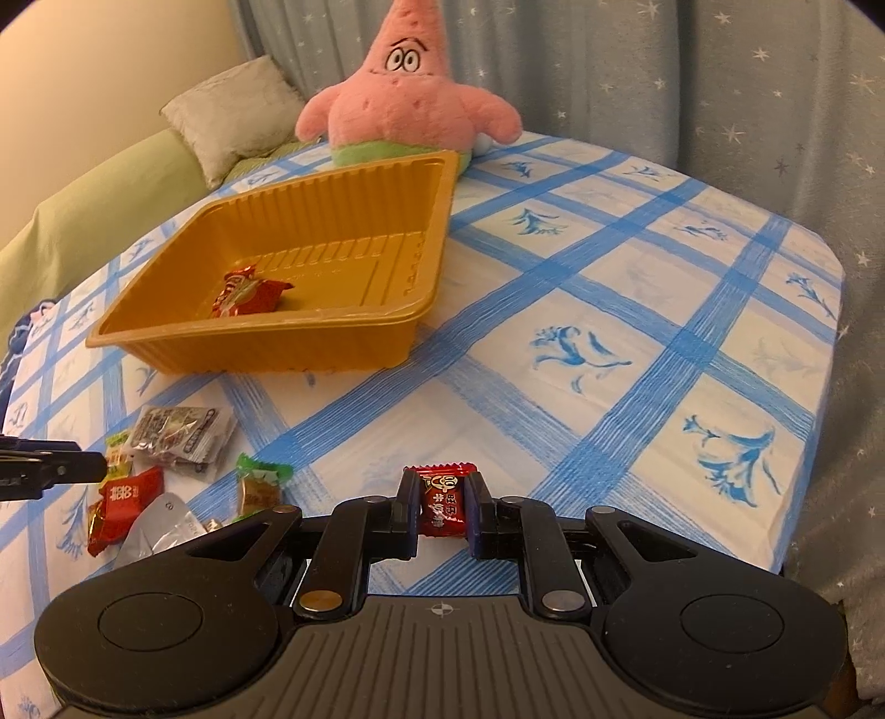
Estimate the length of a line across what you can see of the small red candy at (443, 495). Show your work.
Actual size ~ 2.5 cm
Edges: (441, 464), (447, 536)
Apparent size = sqrt((447 - 441)**2 + (536 - 464)**2) = 72 px
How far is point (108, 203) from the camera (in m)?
0.928
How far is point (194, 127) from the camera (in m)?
0.953
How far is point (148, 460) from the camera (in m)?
0.217
